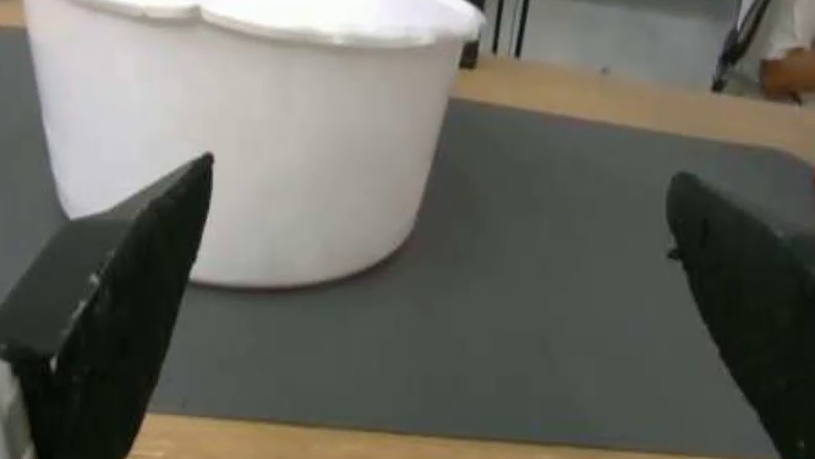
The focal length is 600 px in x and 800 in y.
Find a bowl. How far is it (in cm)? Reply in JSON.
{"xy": [234, 104], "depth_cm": 22.7}
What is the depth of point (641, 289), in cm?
32.6
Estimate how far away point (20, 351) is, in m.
0.08
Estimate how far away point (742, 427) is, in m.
0.24
